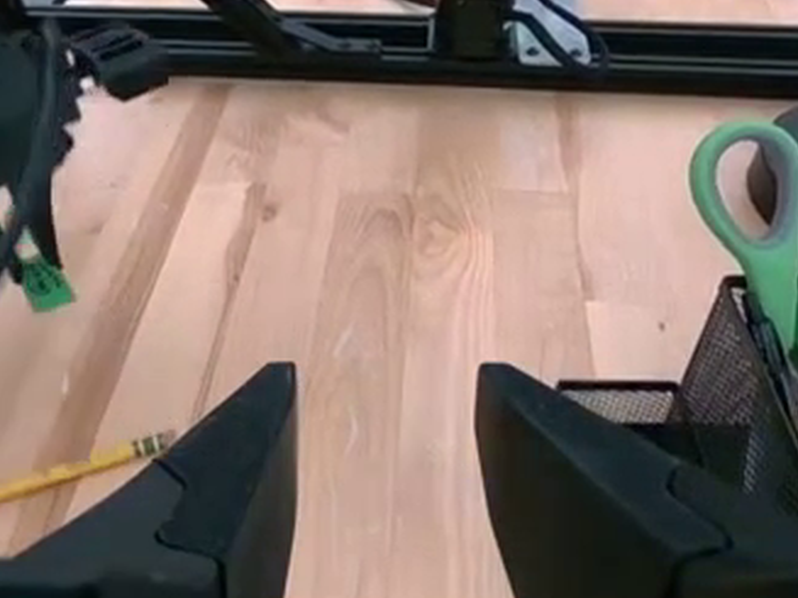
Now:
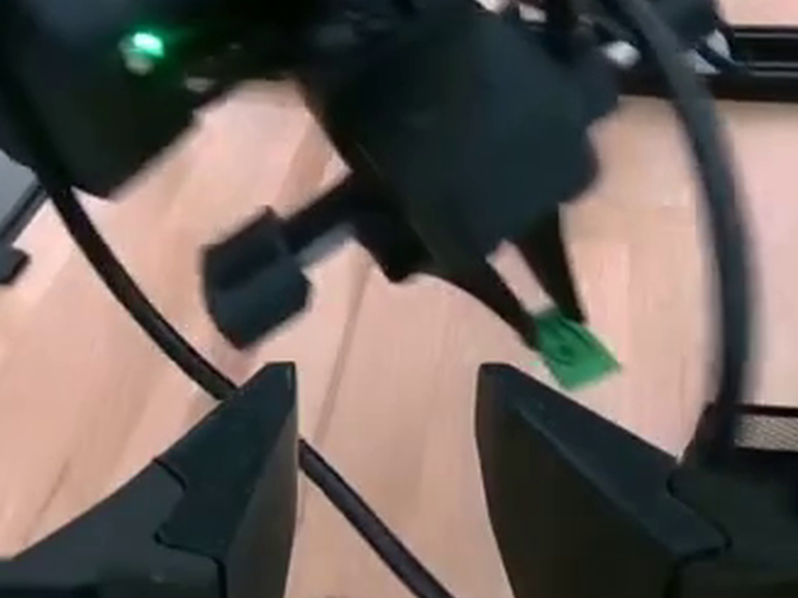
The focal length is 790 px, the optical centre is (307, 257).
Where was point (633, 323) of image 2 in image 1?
[498, 305]
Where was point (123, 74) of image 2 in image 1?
moved
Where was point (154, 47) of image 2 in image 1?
moved
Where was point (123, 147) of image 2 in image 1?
moved
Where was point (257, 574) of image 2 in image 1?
on the gripper
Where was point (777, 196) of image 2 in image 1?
[630, 182]
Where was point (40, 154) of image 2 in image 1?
moved
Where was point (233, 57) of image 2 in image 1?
moved
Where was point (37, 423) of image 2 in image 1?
out of view
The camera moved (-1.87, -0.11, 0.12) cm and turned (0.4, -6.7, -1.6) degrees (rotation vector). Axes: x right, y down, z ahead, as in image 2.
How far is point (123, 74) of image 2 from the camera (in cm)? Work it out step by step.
Match in image 1: it moved, so can't triangulate
Depth by eye ≈ 17.0 cm
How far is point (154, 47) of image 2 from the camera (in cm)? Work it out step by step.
Match in image 1: it moved, so can't triangulate
Depth by eye ≈ 17.3 cm
